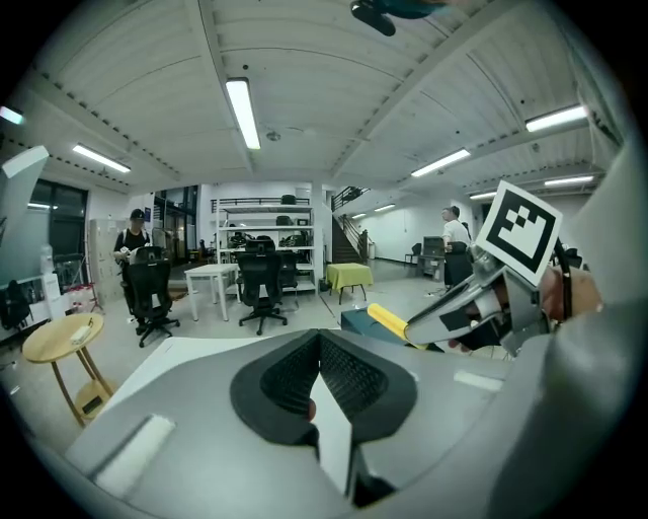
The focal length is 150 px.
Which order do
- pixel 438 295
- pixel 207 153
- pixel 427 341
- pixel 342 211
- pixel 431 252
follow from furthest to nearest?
1. pixel 342 211
2. pixel 431 252
3. pixel 438 295
4. pixel 207 153
5. pixel 427 341

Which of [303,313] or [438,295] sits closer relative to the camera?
[303,313]

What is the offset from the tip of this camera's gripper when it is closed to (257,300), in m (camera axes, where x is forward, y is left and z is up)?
(1.569, 0.719, -0.453)

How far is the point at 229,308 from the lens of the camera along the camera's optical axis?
239.1 centimetres

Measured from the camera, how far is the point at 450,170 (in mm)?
2702

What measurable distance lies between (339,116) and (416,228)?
4357 mm

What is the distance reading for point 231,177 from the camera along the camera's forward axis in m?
3.097

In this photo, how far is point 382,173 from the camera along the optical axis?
3.523 metres

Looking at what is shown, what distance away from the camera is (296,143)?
2.341m

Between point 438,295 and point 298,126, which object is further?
point 438,295

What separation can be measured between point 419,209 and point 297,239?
4.209m

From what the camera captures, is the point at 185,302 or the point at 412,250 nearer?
the point at 185,302

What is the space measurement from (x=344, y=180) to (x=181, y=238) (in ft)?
21.264

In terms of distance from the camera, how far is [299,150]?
8.482 feet

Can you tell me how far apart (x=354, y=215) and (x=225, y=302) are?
531.2cm

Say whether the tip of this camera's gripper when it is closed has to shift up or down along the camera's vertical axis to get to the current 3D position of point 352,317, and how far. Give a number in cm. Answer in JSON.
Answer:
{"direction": "down", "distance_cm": 14.9}

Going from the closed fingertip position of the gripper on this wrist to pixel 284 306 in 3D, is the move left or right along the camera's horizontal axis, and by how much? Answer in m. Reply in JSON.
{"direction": "left", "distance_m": 0.619}

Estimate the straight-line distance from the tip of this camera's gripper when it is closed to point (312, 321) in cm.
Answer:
215.6

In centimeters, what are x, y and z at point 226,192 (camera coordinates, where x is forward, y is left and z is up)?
(508.5, 353.2, 249.2)

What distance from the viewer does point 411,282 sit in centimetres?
385.8

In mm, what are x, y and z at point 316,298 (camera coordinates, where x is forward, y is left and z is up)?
(3013, 48, -833)

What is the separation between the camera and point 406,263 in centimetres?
520.8

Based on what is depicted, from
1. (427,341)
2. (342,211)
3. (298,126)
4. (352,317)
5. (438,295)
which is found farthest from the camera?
(342,211)

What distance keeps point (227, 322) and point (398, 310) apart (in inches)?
105.04

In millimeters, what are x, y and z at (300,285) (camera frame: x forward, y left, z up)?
(3404, 420, -637)

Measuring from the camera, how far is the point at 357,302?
274.6 cm

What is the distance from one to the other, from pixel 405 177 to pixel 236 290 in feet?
16.501
